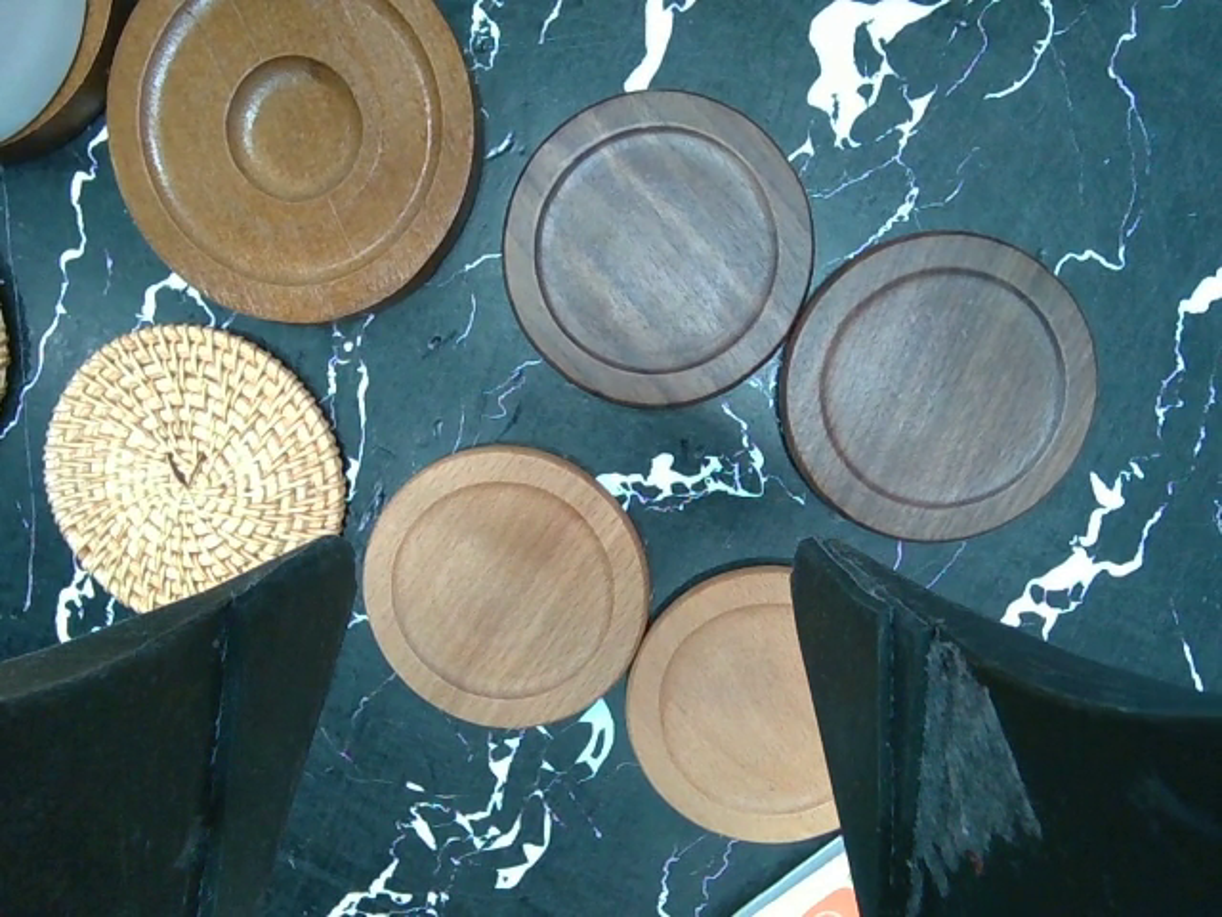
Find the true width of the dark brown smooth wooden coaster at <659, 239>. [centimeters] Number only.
8.8
